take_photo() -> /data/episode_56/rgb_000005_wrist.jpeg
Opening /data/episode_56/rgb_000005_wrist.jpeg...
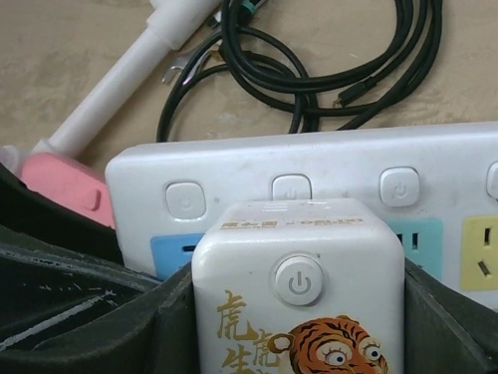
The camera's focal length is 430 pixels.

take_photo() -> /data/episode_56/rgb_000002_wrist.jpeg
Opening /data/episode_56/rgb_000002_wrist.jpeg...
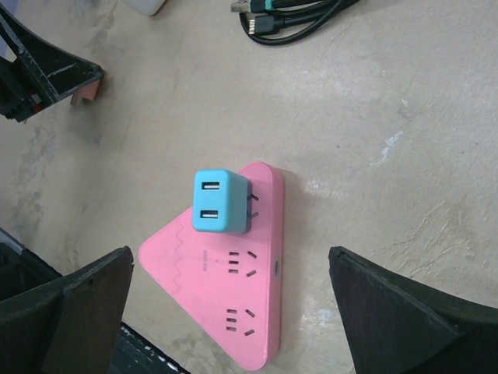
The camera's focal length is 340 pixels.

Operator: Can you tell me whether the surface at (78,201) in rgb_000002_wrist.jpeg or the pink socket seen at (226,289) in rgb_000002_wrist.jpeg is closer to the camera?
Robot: The pink socket seen at (226,289) in rgb_000002_wrist.jpeg.
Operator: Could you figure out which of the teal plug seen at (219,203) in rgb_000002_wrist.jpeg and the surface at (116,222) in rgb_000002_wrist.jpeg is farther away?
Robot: The surface at (116,222) in rgb_000002_wrist.jpeg.
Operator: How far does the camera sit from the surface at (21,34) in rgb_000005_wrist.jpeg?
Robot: 50.0 cm.
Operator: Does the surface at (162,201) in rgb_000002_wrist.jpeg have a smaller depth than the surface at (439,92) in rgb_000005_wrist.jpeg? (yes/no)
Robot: No.
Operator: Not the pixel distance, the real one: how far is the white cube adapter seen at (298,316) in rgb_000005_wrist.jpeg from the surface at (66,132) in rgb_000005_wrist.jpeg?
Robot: 31.6 cm.
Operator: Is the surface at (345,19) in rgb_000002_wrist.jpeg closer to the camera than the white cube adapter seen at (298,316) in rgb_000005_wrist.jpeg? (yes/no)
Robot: No.
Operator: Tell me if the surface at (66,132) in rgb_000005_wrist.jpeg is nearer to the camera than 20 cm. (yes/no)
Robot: No.
